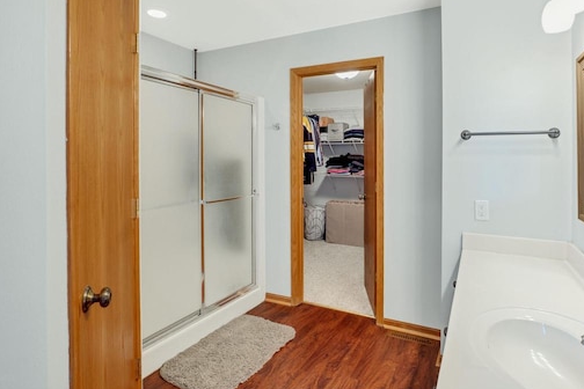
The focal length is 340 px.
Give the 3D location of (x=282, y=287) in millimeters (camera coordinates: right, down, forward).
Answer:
(-82, 846, 3195)

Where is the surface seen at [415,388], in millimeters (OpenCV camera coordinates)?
(708, 1103, 1978)

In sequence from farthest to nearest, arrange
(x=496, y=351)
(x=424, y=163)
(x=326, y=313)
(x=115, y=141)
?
(x=326, y=313) → (x=424, y=163) → (x=115, y=141) → (x=496, y=351)

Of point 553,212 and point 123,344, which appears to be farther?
point 553,212

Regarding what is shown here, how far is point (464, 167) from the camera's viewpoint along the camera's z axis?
202 centimetres

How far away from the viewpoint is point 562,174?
1780 mm

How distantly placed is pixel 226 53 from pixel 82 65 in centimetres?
261

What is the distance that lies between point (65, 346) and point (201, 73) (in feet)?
10.2

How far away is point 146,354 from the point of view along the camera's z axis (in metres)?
2.14

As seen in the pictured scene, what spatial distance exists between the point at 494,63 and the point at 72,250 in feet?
7.20

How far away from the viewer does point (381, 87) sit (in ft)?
8.43

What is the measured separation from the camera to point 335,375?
83.3 inches

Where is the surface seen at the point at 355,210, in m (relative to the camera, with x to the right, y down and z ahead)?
(0.93, 0.22, 5.01)

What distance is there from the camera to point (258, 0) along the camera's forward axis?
7.67 feet

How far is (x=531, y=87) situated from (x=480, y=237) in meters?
0.90

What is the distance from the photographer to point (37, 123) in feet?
2.52

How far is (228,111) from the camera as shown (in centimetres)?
278

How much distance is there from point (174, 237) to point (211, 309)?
0.70 meters

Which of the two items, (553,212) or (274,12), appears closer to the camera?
(553,212)

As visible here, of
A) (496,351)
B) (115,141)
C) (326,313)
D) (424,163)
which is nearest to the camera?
(496,351)

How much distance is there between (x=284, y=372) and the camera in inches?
85.0

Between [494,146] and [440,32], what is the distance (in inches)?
37.8
